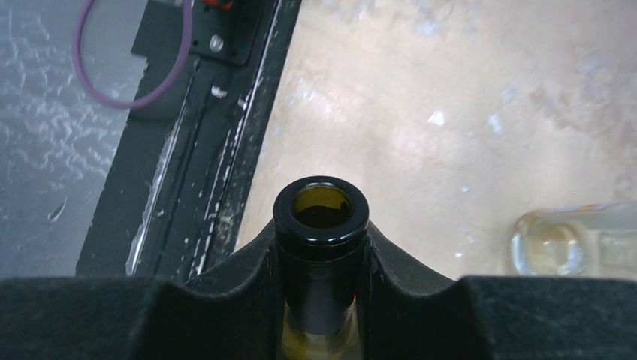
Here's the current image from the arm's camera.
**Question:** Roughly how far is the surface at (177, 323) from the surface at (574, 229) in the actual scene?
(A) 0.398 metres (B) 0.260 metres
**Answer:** A

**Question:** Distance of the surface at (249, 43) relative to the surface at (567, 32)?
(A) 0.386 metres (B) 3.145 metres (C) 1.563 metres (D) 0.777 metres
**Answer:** A

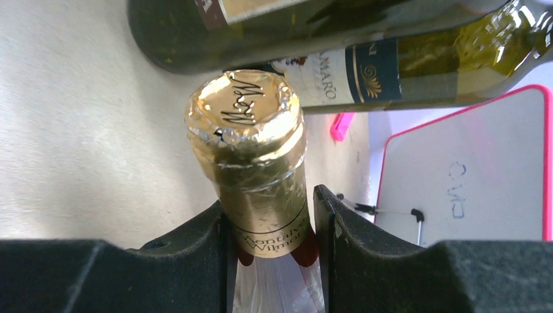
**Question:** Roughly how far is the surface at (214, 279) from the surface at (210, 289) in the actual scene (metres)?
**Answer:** 0.004 metres

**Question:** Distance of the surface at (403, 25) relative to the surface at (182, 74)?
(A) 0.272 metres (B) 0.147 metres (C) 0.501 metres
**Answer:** B

